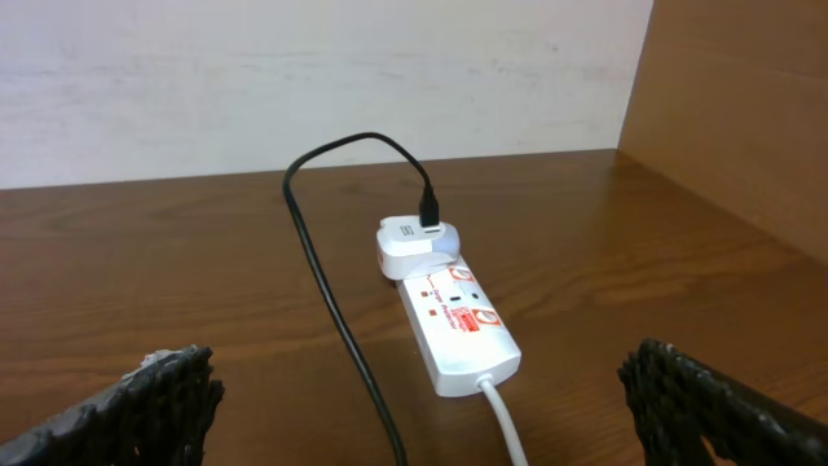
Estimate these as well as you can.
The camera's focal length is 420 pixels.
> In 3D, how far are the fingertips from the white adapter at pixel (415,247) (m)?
0.255 meters from the fingertips.
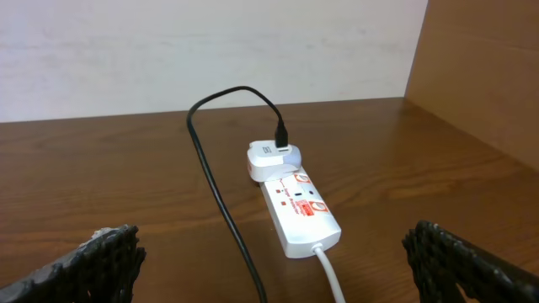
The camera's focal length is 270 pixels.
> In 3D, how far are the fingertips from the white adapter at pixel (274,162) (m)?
0.255 meters from the fingertips.
